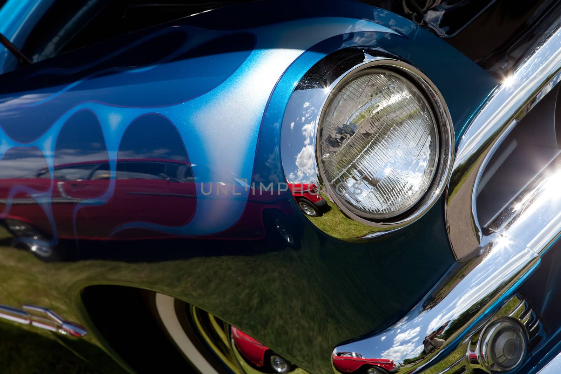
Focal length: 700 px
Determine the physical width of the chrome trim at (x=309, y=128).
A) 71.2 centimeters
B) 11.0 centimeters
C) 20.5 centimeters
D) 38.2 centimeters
C
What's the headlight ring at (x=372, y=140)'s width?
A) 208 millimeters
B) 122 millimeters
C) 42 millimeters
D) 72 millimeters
A
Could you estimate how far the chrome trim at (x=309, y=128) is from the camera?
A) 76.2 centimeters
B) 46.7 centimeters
A
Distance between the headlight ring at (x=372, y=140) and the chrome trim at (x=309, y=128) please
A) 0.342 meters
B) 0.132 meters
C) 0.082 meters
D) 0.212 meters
C
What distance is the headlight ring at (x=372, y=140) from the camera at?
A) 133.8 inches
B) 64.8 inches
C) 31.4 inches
C
